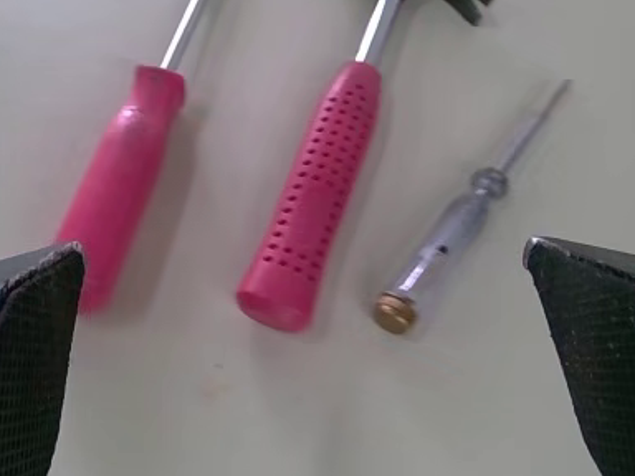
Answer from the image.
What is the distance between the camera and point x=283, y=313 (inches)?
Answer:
About 7.4 inches
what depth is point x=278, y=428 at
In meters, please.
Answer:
About 0.182 meters
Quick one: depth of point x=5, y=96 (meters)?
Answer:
About 0.213 meters
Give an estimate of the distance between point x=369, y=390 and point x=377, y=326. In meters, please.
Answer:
About 0.020 meters
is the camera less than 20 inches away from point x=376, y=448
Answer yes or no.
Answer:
Yes
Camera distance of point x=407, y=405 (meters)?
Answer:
About 0.191 meters
